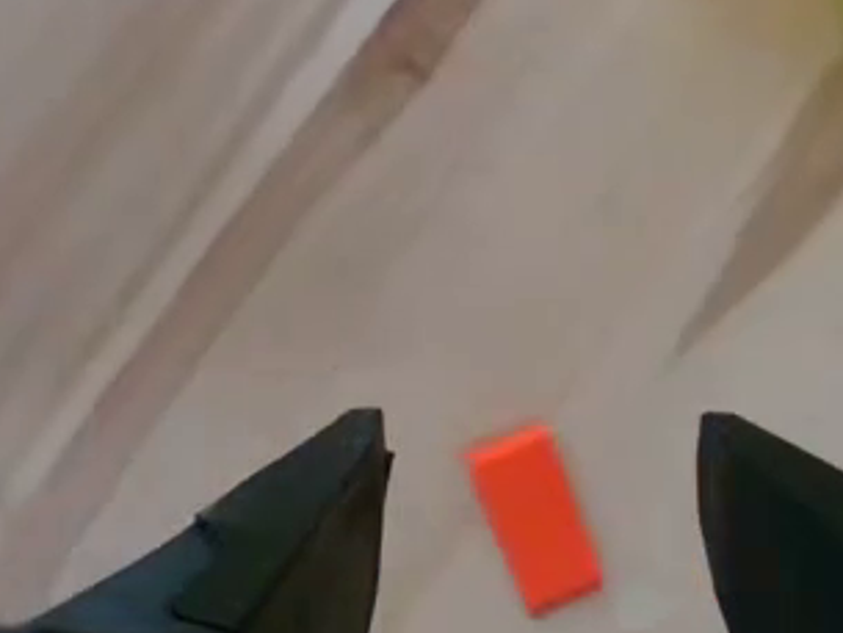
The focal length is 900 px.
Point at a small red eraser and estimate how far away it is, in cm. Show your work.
Pixel: (529, 504)
Endpoints: (496, 535), (576, 505)
Apparent size = √((576 - 496)² + (535 - 505)²) = 85 px
Actual size ≈ 2.1 cm
Depth = focal length · actual size / apparent size = 900 · 2.1 / 85 = 22.2 cm
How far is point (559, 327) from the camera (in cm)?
21.2
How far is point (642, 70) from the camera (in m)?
0.209
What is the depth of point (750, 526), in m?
0.089
